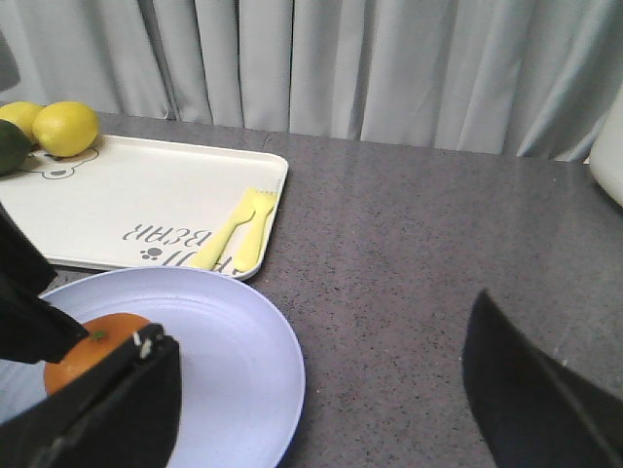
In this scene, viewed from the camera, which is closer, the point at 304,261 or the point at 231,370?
the point at 231,370

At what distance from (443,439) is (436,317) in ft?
0.39

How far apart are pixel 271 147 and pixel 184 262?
28.3 cm

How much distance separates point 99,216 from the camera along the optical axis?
509 millimetres

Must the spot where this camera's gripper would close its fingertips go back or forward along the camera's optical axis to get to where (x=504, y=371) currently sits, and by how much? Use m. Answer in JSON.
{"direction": "back", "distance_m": 0.023}

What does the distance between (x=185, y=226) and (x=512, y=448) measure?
0.45 metres

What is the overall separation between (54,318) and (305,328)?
21.2cm

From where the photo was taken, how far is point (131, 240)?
1.571ft

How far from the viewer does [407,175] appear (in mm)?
649

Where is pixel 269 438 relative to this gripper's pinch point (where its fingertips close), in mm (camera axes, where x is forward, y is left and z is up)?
(182, 27, -101)

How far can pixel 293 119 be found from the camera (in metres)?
0.74

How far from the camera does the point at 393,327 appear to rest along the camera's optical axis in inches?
16.06

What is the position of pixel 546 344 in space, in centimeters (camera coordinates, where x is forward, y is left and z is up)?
(40.5, -19.9, -10.2)

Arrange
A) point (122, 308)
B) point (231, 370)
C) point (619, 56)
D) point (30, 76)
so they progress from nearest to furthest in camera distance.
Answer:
point (231, 370)
point (122, 308)
point (619, 56)
point (30, 76)

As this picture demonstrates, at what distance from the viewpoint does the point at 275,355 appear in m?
0.35

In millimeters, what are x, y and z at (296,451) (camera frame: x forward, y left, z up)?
(310, 8, -147)

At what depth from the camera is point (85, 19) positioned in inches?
26.76

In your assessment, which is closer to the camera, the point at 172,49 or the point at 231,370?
the point at 231,370

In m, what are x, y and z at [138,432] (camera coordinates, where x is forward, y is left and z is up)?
(0.094, 0.033, -0.041)

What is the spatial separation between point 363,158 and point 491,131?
0.647 feet

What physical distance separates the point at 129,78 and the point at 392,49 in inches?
15.49

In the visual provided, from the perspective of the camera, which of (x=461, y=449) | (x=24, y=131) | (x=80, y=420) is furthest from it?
(x=24, y=131)

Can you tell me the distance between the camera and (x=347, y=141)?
726mm

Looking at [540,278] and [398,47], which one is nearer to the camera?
[540,278]

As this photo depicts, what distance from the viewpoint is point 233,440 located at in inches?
12.17

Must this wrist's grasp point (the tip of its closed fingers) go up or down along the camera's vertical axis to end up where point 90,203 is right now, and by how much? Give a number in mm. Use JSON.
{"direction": "up", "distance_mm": 53}

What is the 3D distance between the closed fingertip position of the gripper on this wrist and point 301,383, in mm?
213
